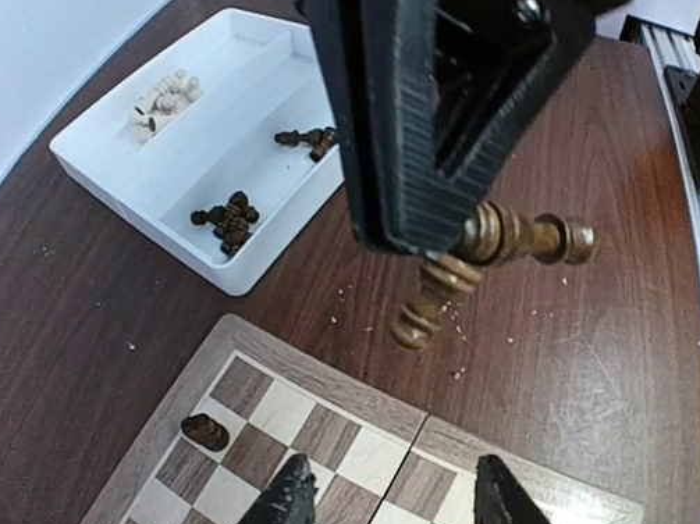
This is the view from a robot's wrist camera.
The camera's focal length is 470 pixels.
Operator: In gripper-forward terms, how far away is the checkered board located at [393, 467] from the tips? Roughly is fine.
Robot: 10 centimetres
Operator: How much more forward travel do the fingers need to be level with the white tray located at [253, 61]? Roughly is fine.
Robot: 42 centimetres
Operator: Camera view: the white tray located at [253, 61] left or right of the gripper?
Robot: Left
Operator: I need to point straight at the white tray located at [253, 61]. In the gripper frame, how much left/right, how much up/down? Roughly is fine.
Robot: Left by 15 centimetres, up by 7 centimetres
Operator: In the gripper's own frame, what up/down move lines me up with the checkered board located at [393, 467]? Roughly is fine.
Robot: Down by 12 centimetres
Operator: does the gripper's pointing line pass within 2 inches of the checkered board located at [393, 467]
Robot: No
